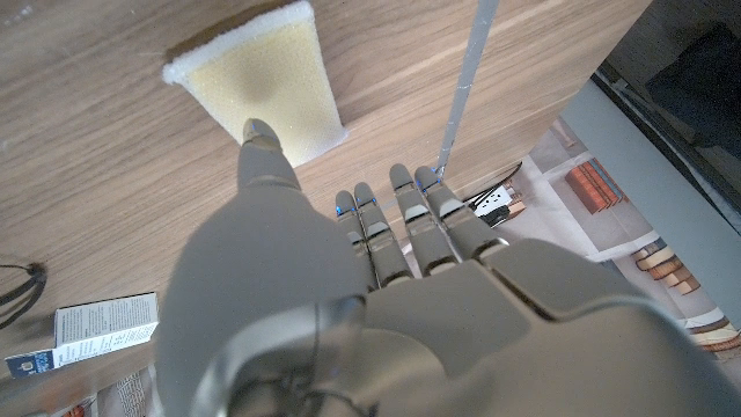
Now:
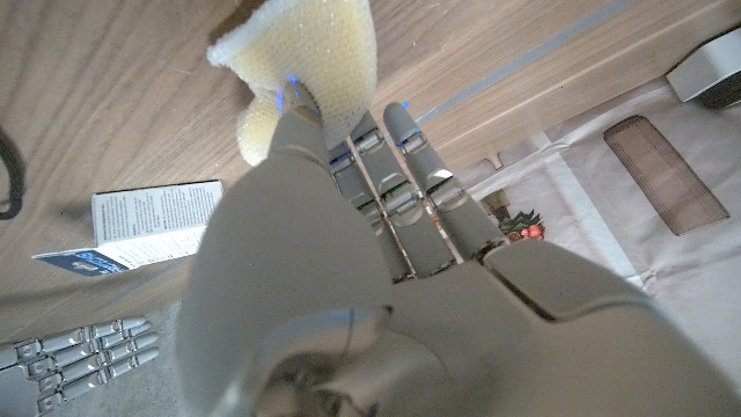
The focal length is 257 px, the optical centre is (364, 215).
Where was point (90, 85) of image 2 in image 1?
[113, 257]
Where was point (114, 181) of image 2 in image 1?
[80, 299]
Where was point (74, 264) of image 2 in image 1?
[20, 365]
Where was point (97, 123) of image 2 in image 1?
[101, 271]
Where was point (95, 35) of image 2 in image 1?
[131, 243]
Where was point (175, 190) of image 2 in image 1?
[120, 302]
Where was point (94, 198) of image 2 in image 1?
[57, 312]
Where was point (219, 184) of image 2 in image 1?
[154, 295]
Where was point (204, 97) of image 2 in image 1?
[169, 255]
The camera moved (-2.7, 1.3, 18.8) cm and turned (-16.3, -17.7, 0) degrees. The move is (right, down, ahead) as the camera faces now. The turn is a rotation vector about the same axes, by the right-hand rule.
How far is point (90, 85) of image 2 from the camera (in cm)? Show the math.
Match in image 1: (113, 257)
Lens distortion: small, but non-square pixels can throw off triangulation
Depth by eye ≈ 11.8 cm
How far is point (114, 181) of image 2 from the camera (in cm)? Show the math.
Match in image 1: (80, 299)
Lens distortion: small
Without the rotation = (80, 299) rotated by (16.3, 17.7, 0) degrees = (222, 213)
Parallax in x = 222 - 114 = 108 px
Pixels from centre = 222 - 364 = -142 px
Depth = (focal length * move right - pixels from centre * move ahead) / parallax = (257 * (-2.7) - (-142) * 18.8) / 108 = (-693.9 - (-2669.6)) / 108 = 1975.7 / 108 = 18.3 cm
